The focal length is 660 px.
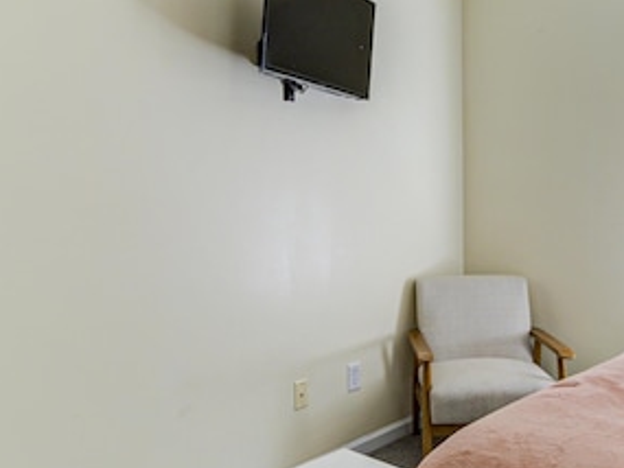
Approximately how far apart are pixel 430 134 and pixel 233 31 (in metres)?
1.27

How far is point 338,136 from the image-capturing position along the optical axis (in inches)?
115

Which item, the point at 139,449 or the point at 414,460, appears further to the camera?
the point at 414,460

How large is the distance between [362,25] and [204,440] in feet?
5.80

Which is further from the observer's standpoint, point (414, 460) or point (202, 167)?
point (414, 460)

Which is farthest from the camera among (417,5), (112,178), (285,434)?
(417,5)

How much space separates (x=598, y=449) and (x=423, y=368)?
191 centimetres

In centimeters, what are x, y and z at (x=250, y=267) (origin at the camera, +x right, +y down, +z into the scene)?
(-22, 13, 262)

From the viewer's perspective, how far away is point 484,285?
323 centimetres

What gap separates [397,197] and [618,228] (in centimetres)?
106

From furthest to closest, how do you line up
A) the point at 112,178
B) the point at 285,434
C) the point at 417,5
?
the point at 417,5 → the point at 285,434 → the point at 112,178

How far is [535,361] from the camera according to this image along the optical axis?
3.09m

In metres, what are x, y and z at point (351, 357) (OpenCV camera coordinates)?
(0.19, 0.56, 3.02)

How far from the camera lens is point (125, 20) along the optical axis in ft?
7.44

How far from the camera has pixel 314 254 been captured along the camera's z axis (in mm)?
2849

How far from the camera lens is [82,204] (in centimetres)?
219

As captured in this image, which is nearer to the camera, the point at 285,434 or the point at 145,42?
the point at 145,42

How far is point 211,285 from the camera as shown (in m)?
2.50

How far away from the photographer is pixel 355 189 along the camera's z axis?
9.88ft

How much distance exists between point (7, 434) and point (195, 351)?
633 mm

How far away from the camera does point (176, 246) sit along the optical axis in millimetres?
2406

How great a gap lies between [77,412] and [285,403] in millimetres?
853

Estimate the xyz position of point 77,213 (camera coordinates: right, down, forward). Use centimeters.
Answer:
(-71, -7, 218)
